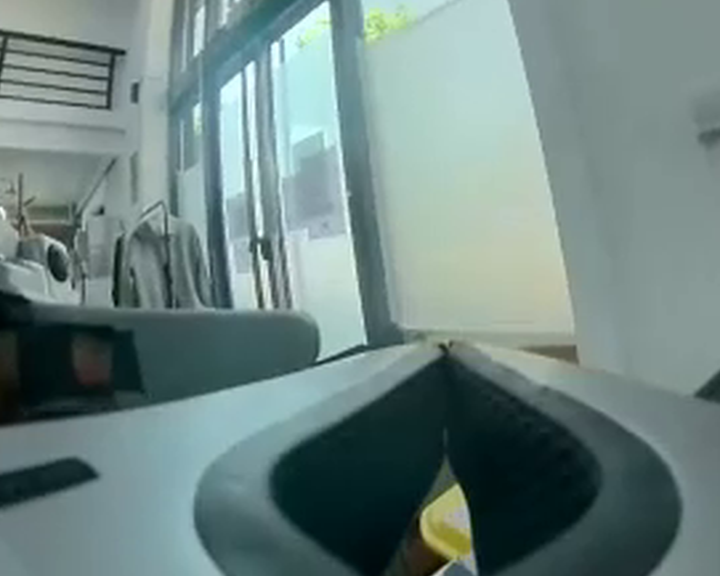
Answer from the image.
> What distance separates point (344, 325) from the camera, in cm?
196.3
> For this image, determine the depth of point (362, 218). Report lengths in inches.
65.1
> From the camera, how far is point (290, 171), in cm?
205.6
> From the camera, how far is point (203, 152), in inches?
108.9
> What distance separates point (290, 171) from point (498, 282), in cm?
126.3
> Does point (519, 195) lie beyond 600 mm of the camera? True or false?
True.
